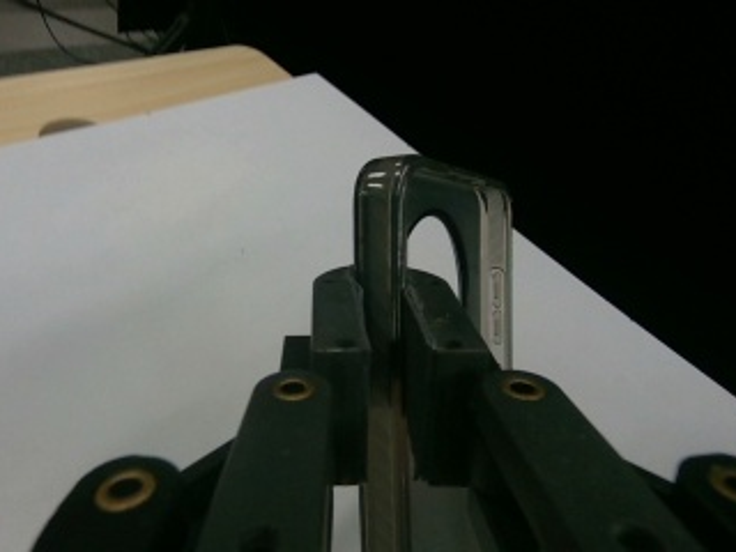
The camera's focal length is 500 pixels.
<question>What's the spatial distance between the spot at pixel (219, 31) and the spot at pixel (341, 378) in centimeters?</question>
<answer>140.7</answer>
<question>Which is nearest the camera out of the spot at pixel (348, 166) and the spot at pixel (228, 426)?</question>
<answer>spot at pixel (228, 426)</answer>
<question>Determine the additional camera distance of the spot at pixel (125, 164) over the spot at pixel (77, 428). [centimeters]</question>
<answer>11.1</answer>
<question>Work out how far the spot at pixel (369, 247) is from the camera's viewpoint. [centimeters]</question>
<answer>9.9</answer>
<question>The spot at pixel (219, 31): less than 70 cm from camera? True or false?</question>
<answer>False.</answer>
